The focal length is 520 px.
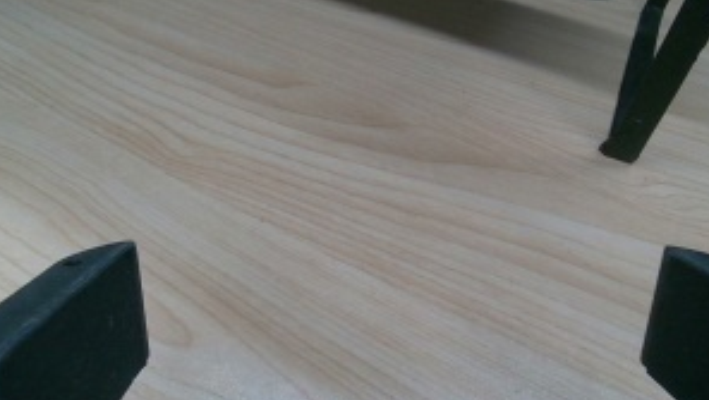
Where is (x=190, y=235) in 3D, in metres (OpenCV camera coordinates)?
(-0.072, 0.016, 0.226)

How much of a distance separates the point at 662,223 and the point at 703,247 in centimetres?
2.1

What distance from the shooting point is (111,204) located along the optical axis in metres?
0.235

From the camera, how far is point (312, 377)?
182 millimetres

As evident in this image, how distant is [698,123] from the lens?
1.123 ft

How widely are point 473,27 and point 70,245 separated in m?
0.335

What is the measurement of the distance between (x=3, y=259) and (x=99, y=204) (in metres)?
0.044

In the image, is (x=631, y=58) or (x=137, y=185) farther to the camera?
(x=631, y=58)

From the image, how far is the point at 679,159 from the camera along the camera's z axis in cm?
30.9

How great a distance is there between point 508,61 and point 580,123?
0.267ft

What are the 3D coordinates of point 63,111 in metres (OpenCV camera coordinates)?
(-0.160, -0.049, 0.285)

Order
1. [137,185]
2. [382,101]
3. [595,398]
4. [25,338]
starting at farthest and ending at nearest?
1. [382,101]
2. [137,185]
3. [595,398]
4. [25,338]

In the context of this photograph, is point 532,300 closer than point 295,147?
Yes

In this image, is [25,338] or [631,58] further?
[631,58]

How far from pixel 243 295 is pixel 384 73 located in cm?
20.1

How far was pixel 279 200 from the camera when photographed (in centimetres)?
24.9

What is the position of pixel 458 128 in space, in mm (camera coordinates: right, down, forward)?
(61, -42, 310)

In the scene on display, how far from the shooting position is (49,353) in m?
0.064

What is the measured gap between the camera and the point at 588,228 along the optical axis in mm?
256

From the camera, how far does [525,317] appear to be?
211 millimetres

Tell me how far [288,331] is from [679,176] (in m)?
0.240

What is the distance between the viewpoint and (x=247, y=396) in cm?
17.4

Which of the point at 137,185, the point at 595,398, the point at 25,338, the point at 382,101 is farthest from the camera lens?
the point at 382,101
